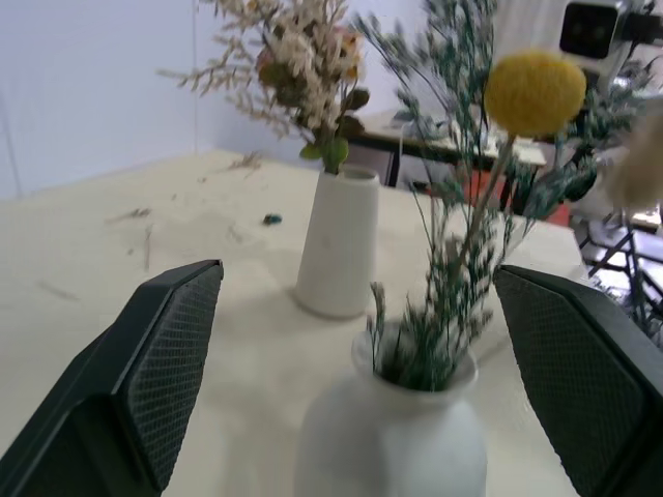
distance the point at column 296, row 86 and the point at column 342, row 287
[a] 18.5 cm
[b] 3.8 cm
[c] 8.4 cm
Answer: a
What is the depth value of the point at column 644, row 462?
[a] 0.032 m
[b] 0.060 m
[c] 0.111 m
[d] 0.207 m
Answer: b
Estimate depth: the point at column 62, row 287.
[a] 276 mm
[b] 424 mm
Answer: b
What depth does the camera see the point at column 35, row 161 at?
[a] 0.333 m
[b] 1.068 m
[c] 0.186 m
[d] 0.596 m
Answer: d
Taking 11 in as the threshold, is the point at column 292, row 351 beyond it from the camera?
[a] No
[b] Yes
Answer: b
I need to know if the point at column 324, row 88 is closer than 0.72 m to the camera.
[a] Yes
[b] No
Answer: a
